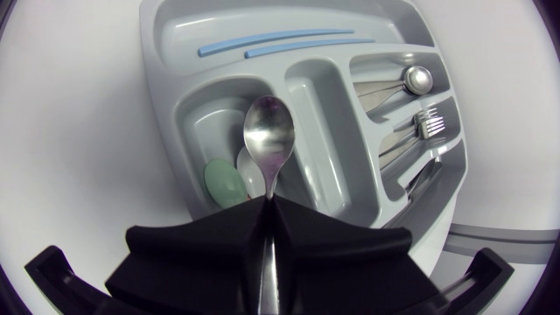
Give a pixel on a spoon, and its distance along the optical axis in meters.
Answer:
(266, 139), 0.106 meters

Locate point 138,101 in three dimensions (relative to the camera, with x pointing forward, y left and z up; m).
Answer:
(0.117, 0.095, 0.033)

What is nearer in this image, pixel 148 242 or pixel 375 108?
pixel 148 242

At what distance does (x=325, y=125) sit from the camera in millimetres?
150

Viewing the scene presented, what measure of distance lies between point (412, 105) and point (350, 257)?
0.727 feet

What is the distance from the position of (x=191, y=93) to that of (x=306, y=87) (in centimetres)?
8.7

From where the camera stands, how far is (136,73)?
0.116 meters

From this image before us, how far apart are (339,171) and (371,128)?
0.043 m

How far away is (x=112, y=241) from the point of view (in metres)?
0.100

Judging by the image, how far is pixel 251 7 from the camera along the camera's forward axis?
5.69 inches

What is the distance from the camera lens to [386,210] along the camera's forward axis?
129 mm

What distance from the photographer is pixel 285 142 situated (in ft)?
0.348

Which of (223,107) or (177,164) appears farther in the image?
(223,107)

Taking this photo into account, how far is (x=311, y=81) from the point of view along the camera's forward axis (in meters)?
0.144

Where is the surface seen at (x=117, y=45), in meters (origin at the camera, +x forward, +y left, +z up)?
(0.109, 0.126, 0.084)

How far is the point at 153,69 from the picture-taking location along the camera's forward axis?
94 millimetres

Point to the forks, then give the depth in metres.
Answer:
(430,122), 0.220 metres

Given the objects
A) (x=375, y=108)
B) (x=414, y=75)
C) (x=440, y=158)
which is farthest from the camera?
(x=440, y=158)

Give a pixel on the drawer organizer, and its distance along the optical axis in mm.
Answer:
(166, 52), 123 mm

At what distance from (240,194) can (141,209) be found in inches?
2.87
